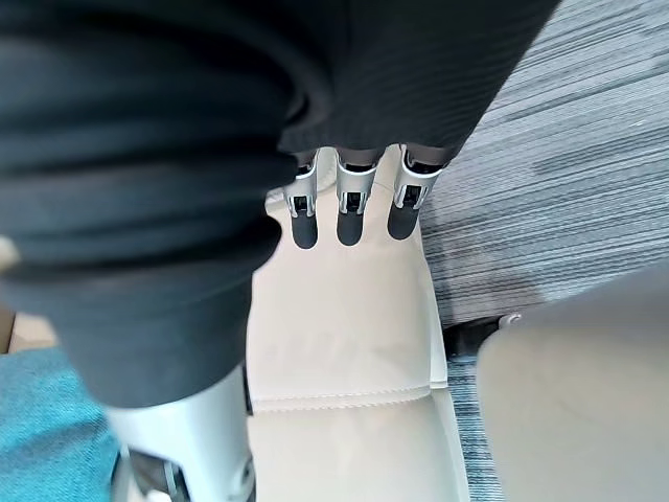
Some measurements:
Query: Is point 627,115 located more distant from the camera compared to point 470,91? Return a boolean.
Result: true
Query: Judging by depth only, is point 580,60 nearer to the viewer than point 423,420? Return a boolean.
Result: false
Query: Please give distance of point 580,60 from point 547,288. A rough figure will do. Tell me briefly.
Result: 44 centimetres
